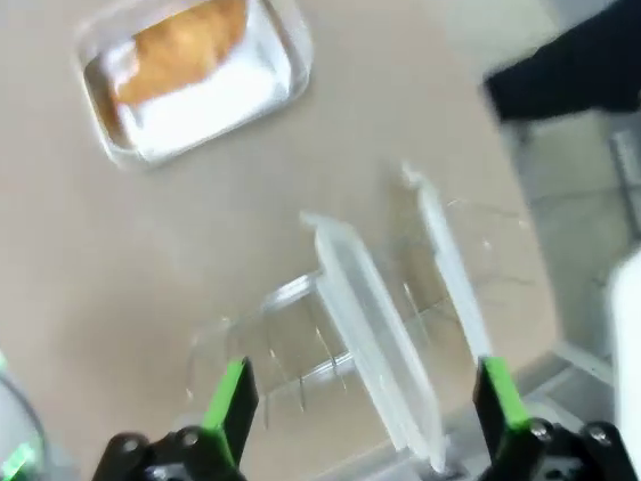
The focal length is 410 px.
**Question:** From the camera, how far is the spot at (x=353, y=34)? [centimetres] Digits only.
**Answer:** 36.9

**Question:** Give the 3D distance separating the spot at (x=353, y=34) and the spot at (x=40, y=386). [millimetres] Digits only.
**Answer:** 494

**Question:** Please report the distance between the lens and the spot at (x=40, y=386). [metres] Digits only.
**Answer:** 0.360

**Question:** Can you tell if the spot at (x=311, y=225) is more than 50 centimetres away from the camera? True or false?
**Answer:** false

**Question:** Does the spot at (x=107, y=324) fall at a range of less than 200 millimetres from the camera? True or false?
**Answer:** false

